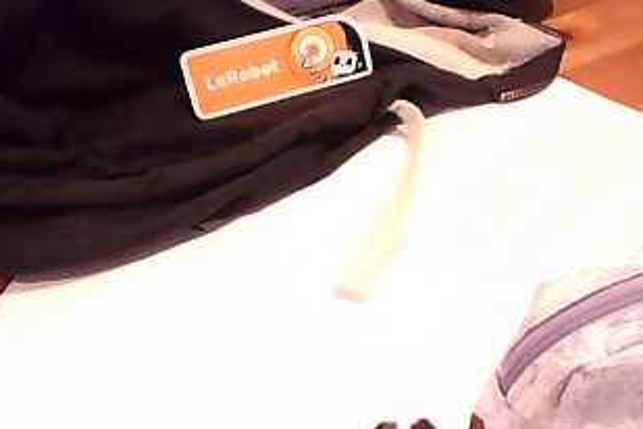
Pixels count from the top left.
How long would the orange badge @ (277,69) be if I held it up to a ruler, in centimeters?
10.1 centimeters
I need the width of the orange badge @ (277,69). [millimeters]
37 millimeters
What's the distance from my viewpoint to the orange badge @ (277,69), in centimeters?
49.6 centimeters
